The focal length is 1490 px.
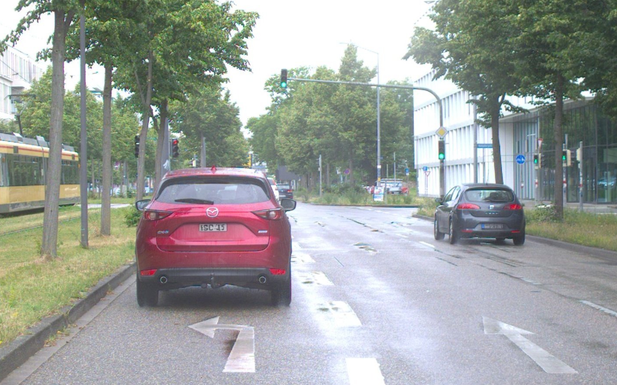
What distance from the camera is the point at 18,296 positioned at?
1660 cm

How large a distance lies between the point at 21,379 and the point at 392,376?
2893mm

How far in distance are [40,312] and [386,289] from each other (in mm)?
6915

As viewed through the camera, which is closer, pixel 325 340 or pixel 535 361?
pixel 535 361

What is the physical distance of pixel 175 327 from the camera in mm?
15405

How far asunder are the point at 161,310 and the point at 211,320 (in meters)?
1.03

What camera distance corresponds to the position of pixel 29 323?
45.4 ft

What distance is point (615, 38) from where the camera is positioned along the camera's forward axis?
3439cm

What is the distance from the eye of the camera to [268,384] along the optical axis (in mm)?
11239

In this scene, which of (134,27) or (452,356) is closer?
(452,356)

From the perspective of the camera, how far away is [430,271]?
24.5 meters

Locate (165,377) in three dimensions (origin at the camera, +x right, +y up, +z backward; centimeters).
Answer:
(-110, -143, -1149)

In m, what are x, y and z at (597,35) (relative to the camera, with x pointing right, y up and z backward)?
(7.15, 3.87, -37.20)

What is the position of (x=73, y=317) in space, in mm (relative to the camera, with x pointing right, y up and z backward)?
(-2362, -1247, -14932)

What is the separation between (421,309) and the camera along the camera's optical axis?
1761 cm

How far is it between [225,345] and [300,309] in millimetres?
3502

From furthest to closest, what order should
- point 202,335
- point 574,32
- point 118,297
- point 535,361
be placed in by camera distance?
point 574,32
point 118,297
point 202,335
point 535,361

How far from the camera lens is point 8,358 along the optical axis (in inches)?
433

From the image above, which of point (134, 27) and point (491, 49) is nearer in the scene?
point (134, 27)

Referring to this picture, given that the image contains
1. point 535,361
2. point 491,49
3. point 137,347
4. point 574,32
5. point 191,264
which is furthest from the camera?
point 491,49

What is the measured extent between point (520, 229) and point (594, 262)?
21.4ft

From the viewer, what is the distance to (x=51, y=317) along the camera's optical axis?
14495mm

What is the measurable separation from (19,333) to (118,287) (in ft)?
21.3
